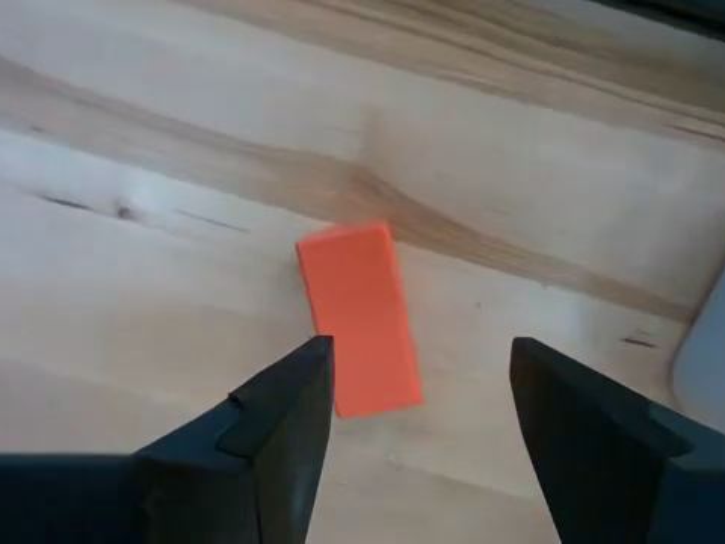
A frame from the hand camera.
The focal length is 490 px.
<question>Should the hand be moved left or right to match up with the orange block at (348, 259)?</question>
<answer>left</answer>
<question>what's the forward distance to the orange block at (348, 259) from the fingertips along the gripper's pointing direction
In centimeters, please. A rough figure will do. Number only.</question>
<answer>5</answer>
